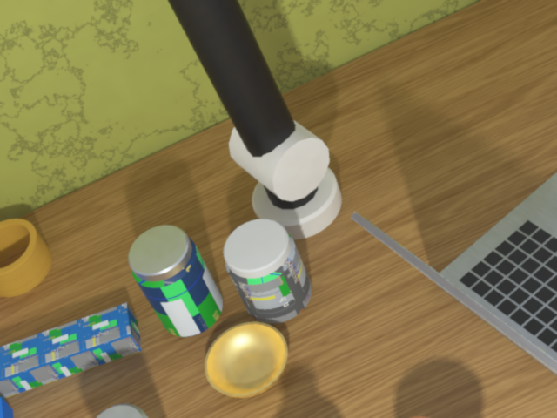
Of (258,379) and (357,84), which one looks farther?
(357,84)

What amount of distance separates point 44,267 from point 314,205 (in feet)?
1.213

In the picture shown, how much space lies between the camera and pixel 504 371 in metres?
1.061

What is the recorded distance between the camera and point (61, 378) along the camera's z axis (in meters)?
1.212

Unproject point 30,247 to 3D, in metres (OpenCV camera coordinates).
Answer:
(-0.319, 0.050, 1.305)

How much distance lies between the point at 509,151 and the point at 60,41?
1.889 ft

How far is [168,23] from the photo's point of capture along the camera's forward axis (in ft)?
4.309

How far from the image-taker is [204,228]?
51.63 inches

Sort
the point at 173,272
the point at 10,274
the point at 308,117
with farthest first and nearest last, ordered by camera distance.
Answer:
the point at 308,117, the point at 10,274, the point at 173,272

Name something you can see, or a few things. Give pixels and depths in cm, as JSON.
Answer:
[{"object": "jar", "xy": [175, 280], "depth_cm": 112.3}]

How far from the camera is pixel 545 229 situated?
1.150 m

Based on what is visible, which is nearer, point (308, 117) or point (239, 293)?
point (239, 293)

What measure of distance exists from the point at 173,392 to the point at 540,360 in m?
0.467

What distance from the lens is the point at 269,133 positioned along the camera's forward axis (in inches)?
45.16

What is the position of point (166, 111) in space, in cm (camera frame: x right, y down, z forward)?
(-15.4, -13.4, 140.4)

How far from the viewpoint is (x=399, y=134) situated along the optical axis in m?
1.327

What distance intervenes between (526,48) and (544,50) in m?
0.025

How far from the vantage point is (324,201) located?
1238mm
